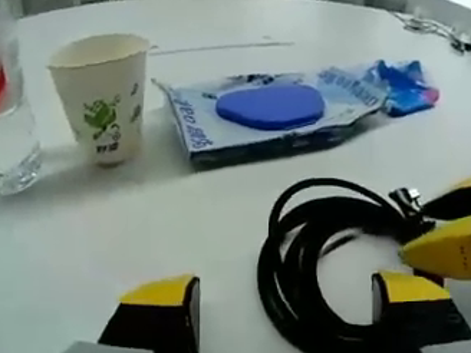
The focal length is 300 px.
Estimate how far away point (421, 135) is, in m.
0.31
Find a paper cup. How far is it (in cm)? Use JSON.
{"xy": [99, 95], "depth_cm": 16.4}
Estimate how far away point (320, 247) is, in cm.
16.2
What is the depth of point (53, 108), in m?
0.25
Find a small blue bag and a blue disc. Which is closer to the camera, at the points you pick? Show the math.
Small blue bag: pixel (404, 83), depth ≈ 39.6 cm
Blue disc: pixel (267, 105), depth ≈ 28.1 cm
Depths: 28.1 < 39.6
Answer: blue disc
